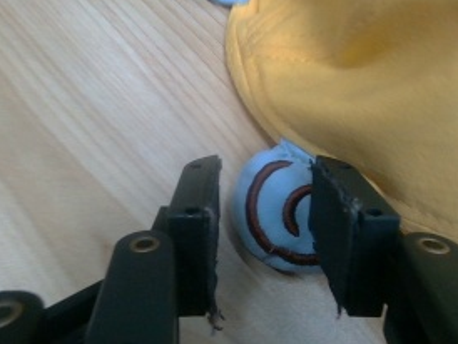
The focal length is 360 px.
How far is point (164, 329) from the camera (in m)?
0.051
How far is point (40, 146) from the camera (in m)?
0.117
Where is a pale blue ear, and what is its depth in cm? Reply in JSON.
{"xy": [273, 186], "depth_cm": 10.1}
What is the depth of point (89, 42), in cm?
13.9
